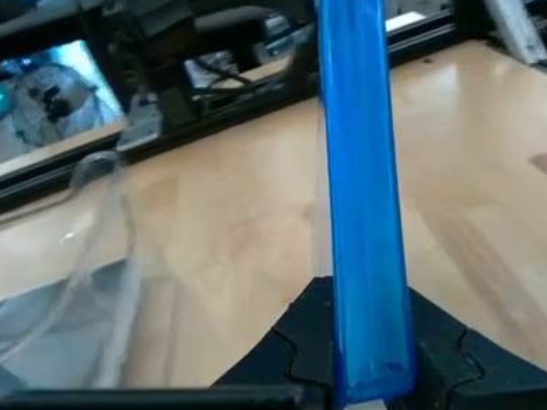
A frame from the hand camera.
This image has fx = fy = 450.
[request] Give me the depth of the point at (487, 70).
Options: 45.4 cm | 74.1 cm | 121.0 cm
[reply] 45.4 cm
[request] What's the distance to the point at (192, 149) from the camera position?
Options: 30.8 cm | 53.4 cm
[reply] 53.4 cm
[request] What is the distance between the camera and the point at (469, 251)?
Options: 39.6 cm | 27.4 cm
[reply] 27.4 cm
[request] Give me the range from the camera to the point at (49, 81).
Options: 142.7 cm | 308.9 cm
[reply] 308.9 cm
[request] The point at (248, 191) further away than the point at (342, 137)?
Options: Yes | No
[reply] Yes
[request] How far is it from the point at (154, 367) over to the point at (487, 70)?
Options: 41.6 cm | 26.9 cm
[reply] 41.6 cm
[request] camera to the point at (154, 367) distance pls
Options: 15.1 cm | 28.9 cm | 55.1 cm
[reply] 28.9 cm
